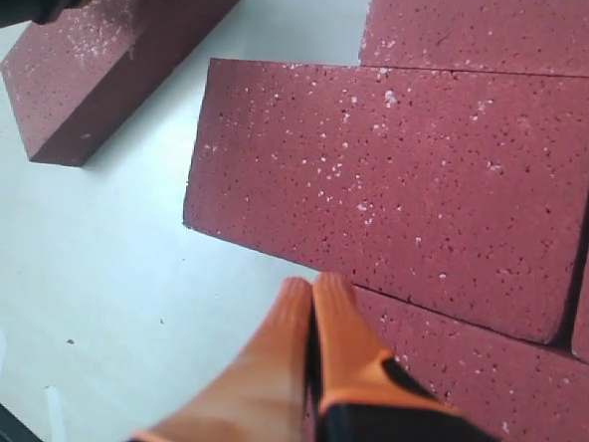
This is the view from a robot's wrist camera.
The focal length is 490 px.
In camera coordinates, the speckled brick @ (x=434, y=187) has a depth of 0.245m.
Aligning the TCP with the speckled brick @ (x=434, y=187) requires a shift to the right.
